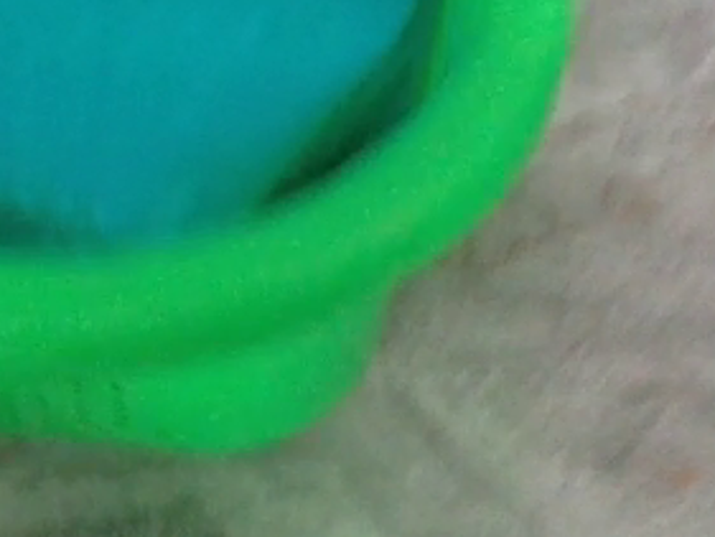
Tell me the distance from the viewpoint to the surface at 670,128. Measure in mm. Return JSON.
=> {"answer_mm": 256}
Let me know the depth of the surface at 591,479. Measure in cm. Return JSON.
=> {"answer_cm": 19.8}
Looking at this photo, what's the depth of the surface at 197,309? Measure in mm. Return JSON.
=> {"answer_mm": 114}
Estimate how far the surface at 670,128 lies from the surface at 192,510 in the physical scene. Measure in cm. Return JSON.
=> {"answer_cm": 15.2}
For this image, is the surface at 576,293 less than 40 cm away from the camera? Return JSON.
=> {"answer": true}
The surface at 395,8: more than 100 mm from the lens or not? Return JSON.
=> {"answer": true}
